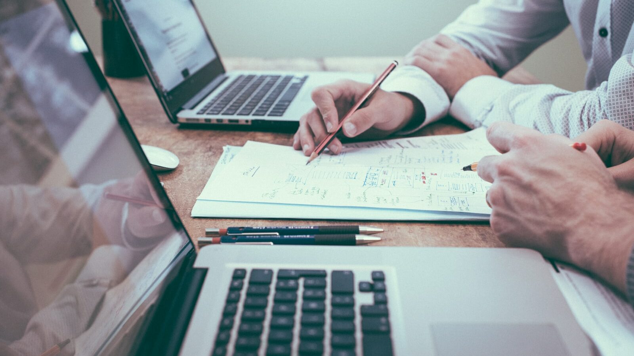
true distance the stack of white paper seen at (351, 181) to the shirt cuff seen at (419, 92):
18.9 cm
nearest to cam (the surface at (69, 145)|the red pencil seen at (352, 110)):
the surface at (69, 145)
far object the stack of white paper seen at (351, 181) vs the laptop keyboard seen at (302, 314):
the stack of white paper
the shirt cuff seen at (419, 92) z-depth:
54.1 cm
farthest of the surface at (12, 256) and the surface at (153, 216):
the surface at (153, 216)
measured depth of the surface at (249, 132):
54.3 cm
